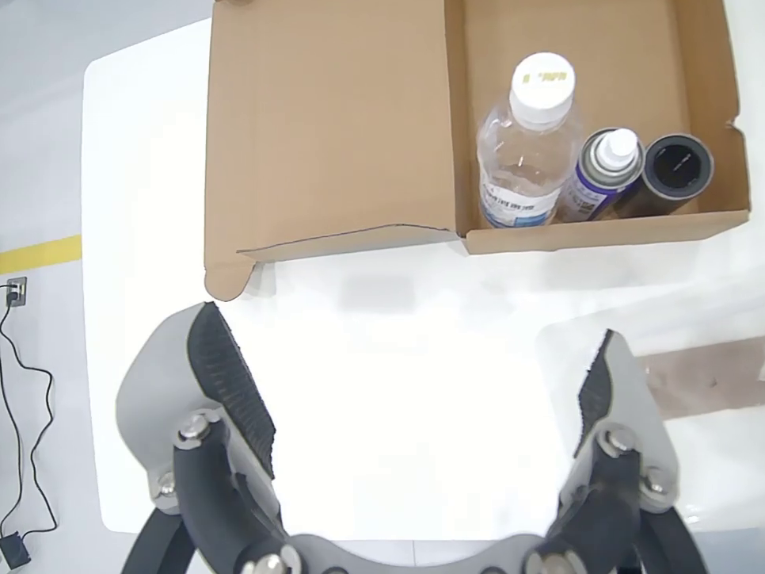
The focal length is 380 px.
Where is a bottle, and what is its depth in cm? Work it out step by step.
Pixel: (530, 136)
Edges: (478, 143), (582, 136)
Size in the image = sqrt((582 - 478)^2 + (143 - 136)^2) = 104 px
True size ≈ 6.1 cm
Depth = focal length * true size / size in the image = 380 * 6.1 / 104 = 22.3 cm
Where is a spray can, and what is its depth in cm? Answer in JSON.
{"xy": [610, 159], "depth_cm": 24.3}
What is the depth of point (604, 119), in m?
0.344
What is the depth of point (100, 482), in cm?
43.5
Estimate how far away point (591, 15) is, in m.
0.348
